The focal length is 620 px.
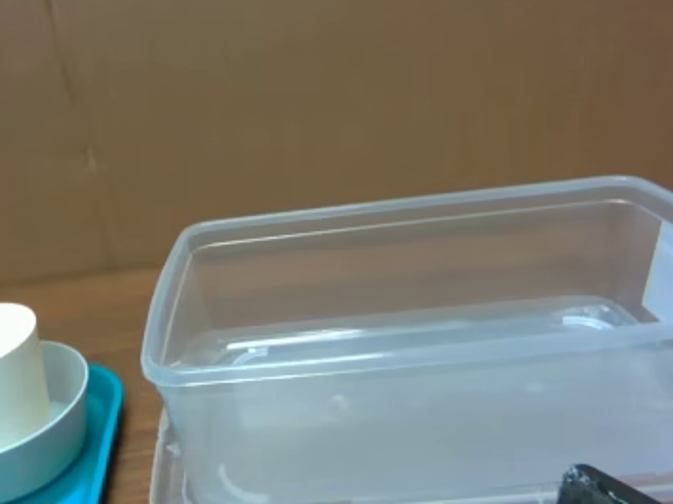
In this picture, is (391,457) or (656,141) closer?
(391,457)

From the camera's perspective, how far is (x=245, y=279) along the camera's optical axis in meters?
0.45

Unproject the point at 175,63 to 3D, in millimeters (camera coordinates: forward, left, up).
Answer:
(552, 148, 173)

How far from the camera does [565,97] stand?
2.014 ft

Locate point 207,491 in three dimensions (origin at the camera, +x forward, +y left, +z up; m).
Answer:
(0.317, 0.069, -0.127)

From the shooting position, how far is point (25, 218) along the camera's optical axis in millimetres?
596

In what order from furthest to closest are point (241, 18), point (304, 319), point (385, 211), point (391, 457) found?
point (241, 18) → point (304, 319) → point (385, 211) → point (391, 457)

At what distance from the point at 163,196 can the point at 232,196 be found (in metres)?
0.07

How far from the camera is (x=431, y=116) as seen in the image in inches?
23.82

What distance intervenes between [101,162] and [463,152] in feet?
1.16

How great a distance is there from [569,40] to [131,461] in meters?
0.52

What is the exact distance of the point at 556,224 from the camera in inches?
17.88

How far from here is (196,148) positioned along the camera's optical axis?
1.931 feet

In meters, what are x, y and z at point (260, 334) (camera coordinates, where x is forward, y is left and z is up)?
(0.469, 0.059, -0.064)

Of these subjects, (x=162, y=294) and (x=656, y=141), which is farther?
(x=656, y=141)

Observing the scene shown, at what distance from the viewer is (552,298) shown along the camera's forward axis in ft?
1.58

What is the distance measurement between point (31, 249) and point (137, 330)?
0.20 meters

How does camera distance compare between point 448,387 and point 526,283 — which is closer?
point 448,387

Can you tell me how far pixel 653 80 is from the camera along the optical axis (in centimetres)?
61.6

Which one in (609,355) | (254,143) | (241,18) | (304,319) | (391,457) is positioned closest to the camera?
(609,355)

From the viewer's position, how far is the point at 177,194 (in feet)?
1.99

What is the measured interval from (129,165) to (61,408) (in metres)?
0.28

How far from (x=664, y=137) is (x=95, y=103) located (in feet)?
1.80
